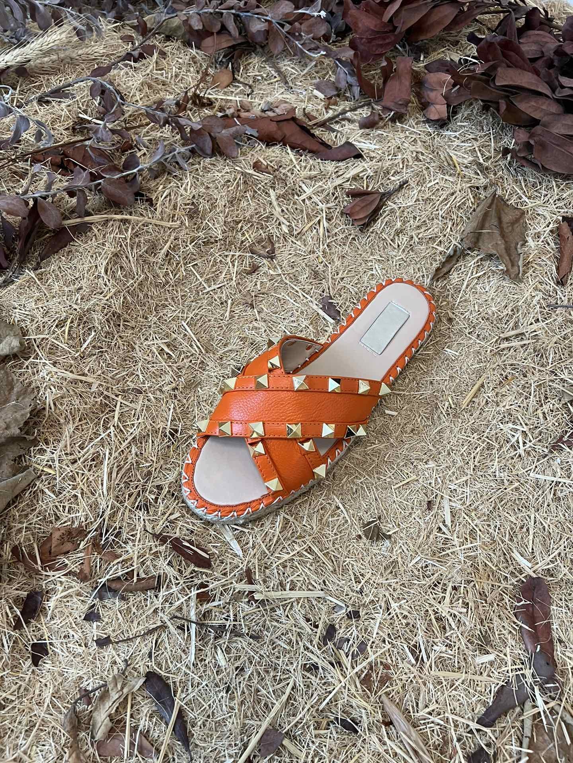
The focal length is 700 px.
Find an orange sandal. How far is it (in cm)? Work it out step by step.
Pixel: (302, 407)
Edge pixels: (191, 507), (425, 292)
Apparent span = sqrt((425 - 191)^2 + (507 - 292)^2) = 318 px
Real span: about 22.4 cm
Distance from the camera = focal length * real span / apparent span = 700 * 22.4 / 318 = 49.3 cm
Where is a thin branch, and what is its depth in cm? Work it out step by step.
Pixel: (340, 114)
Edge pixels: (309, 126), (371, 100)
Apparent span = sqrt((371 - 309)^2 + (126 - 100)^2) = 67 px
Real span: about 5.8 cm
Distance from the camera = focal length * real span / apparent span = 700 * 5.8 / 67 = 60.6 cm
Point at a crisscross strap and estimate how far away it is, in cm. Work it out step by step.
Pixel: (293, 407)
Edge pixels: (203, 422), (386, 390)
Apparent span = sqrt((386 - 203)^2 + (422 - 390)^2) = 186 px
Real span: about 13.0 cm
Distance from the camera = focal length * real span / apparent span = 700 * 13.0 / 186 = 48.9 cm
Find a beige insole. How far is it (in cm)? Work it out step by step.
Pixel: (336, 361)
Edge pixels: (203, 496), (421, 295)
Apparent span = sqrt((421 - 203)^2 + (496 - 295)^2) = 297 px
Real span: about 23.0 cm
Distance from the camera = focal length * real span / apparent span = 700 * 23.0 / 297 = 54.2 cm
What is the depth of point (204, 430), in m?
0.50
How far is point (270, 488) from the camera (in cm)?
48.4
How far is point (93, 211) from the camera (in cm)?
56.4
